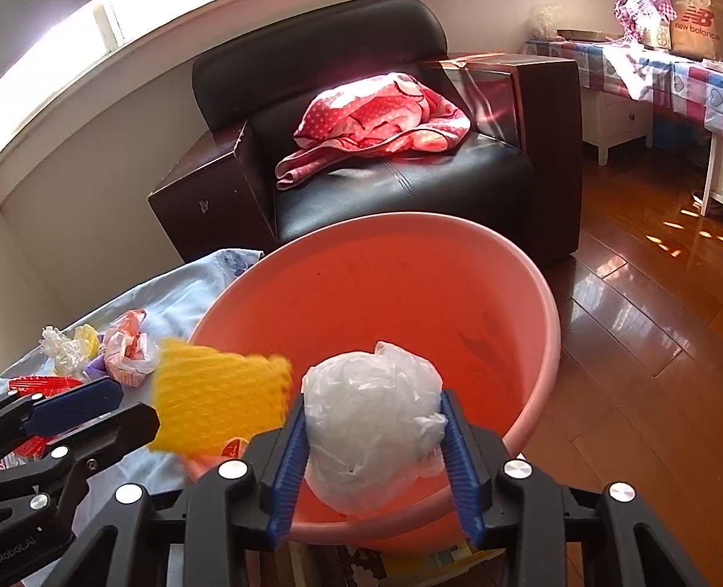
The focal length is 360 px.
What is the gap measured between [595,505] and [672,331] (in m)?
0.853

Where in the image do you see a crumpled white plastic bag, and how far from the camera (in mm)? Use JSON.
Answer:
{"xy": [373, 425], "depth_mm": 102}

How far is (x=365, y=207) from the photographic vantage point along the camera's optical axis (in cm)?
67.3

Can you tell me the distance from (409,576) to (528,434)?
256 millimetres

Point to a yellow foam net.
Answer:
(220,396)

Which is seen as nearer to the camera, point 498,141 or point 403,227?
point 403,227

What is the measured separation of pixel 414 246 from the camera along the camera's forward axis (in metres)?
0.266

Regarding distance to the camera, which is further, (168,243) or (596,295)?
(168,243)

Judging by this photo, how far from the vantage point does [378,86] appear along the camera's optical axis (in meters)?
0.785

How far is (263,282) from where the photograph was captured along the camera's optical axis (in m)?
0.269

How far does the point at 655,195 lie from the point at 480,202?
924 mm

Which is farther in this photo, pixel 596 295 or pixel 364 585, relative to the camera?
pixel 596 295

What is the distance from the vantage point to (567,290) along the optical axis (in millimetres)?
807

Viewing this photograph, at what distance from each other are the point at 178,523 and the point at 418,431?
70 millimetres

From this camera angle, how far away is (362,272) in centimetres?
28.9

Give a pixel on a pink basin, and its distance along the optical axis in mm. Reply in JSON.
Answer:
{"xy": [390, 219], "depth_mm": 264}

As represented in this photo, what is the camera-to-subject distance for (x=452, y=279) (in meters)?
0.264

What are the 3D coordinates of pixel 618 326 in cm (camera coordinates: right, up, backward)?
(58.6, -7.0, -67.8)

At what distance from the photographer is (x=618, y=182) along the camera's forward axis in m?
1.097

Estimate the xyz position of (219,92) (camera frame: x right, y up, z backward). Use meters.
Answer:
(-0.424, 0.599, -0.899)
